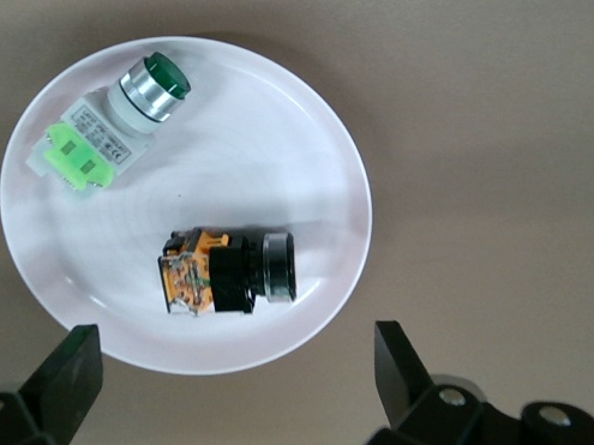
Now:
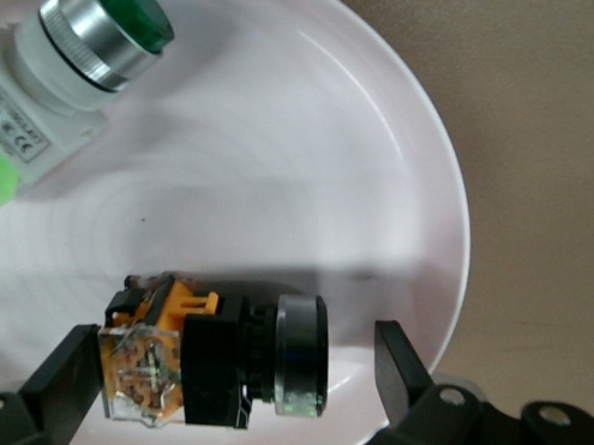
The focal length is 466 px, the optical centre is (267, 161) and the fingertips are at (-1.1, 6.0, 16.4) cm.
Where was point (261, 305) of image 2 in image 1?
[253, 240]
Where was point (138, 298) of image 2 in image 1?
[181, 241]
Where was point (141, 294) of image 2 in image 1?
[182, 240]
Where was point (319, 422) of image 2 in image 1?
[294, 309]
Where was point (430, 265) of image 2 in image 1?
[352, 206]
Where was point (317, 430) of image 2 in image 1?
[293, 316]
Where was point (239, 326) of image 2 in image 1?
[241, 252]
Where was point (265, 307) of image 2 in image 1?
[256, 241]
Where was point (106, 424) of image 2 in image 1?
[167, 317]
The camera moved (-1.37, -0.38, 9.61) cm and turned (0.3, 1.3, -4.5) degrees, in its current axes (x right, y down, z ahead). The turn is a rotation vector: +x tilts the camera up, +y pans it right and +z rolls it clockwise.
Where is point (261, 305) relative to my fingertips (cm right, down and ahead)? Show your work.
Same point in image 1: (253, 240)
Lens distortion: small
Without the rotation = (253, 240) rotated by (-0.3, -1.3, 4.5) degrees = (236, 241)
Disparity in y = 241 − 305 = -64 px
Pixels from centre = 241 − 161 = 80 px
Depth = (focal length × move down − pixels from centre × move ahead) ÷ disparity = (466 × (-0.38) − 80 × 9.61) ÷ (-64) = (-177.08 − 768.8) ÷ (-64) = -945.88 ÷ (-64) = 14.8 cm
Right of the camera = (x − centre x) × depth ÷ focal length = (261 − 267) × 14.8 ÷ 466 = -0.2 cm
Down from the camera = (y − centre y) × depth ÷ focal length = (305 − 161) × 14.8 ÷ 466 = 4.6 cm
From the fingertips = (right, down, depth) − fingertips = (-0.2, 4.6, 14.8) − (-1.1, 6.0, 16.4) = (0.9, -1.4, -1.6) cm
Would closing now pinch that exact spot? maybe
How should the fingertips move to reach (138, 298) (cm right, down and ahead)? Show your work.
Same point in image 1: (181, 241)
Lens distortion: small
Without the rotation = (181, 241) rotated by (-0.3, -1.3, 4.5) degrees = (164, 236)
Disparity in y = 236 − 298 = -62 px
Pixels from centre = 236 − 161 = 75 px
Depth = (focal length × move down − pixels from centre × move ahead) ÷ disparity = (466 × (-0.38) − 75 × 9.61) ÷ (-62) = (-177.08 − 720.75) ÷ (-62) = -897.83 ÷ (-62) = 14.5 cm
Right of the camera = (x − centre x) × depth ÷ focal length = (138 − 267) × 14.5 ÷ 466 = -4.0 cm
Down from the camera = (y − centre y) × depth ÷ focal length = (298 − 161) × 14.5 ÷ 466 = 4.3 cm
From the fingertips = (right, down, depth) − fingertips = (-4.0, 4.3, 14.5) − (-1.1, 6.0, 16.4) = (-2.9, -1.7, -1.9) cm
Would closing now pinch that exact spot? no
